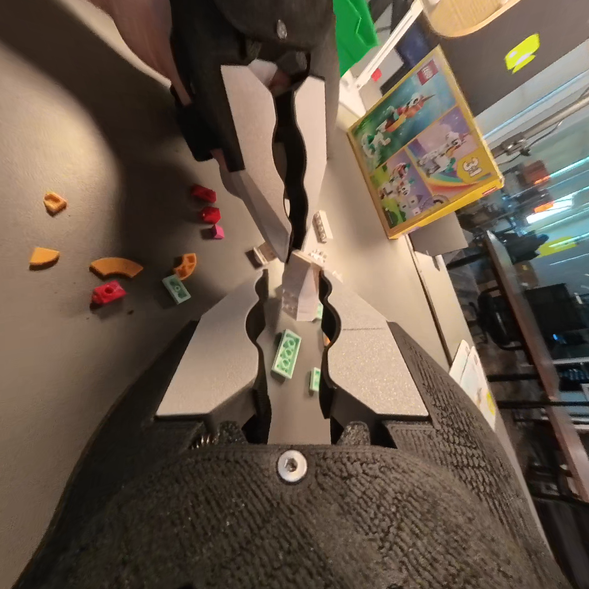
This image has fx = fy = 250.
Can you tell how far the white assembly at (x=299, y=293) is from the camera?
6.4 inches.
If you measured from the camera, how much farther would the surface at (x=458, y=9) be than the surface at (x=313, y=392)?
5.0 inches.
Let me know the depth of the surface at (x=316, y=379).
7.4 inches.
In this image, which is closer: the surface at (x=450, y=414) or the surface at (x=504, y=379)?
The surface at (x=450, y=414).
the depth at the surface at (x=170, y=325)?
5.4 inches.
